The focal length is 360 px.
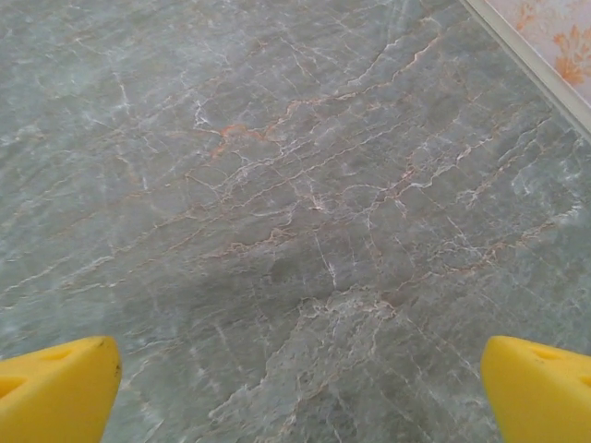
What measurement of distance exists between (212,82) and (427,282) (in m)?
0.20

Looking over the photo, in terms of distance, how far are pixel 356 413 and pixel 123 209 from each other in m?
0.17

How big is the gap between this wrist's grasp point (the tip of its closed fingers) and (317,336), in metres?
0.08

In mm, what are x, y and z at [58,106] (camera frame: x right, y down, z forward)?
(-172, -80, 256)

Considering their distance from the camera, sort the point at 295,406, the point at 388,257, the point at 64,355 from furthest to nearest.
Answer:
the point at 388,257
the point at 295,406
the point at 64,355

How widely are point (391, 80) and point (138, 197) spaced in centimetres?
18.3

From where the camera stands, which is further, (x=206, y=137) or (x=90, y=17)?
(x=90, y=17)

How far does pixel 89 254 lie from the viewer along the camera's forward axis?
19.8 centimetres

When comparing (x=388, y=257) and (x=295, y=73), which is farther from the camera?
(x=295, y=73)

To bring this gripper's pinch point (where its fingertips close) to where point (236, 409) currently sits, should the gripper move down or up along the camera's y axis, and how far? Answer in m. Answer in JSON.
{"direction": "down", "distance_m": 0.049}

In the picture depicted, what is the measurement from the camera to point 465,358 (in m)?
0.16

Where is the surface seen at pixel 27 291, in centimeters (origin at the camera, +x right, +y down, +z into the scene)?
(-14.4, 3.9, 19.0)

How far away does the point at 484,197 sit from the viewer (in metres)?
0.20

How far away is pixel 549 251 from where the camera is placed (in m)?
0.18

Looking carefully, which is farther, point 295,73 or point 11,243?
point 295,73

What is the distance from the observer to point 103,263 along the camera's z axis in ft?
0.64

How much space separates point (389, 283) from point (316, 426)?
0.241ft

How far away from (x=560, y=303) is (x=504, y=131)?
108 mm

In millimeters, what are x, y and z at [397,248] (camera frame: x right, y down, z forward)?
(52, 16, 190)

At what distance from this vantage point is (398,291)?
179 millimetres

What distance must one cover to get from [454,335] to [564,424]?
4.12 inches

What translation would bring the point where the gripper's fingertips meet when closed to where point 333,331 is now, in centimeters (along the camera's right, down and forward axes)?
(1.6, 1.9, 7.8)

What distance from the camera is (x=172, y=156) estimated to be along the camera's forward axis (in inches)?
8.99

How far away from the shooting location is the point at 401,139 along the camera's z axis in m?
0.23

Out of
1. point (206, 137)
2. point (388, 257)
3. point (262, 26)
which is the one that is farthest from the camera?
point (262, 26)

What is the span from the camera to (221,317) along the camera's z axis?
17.7 centimetres

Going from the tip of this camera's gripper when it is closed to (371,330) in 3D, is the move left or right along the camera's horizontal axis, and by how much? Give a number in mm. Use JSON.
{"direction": "right", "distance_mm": 34}
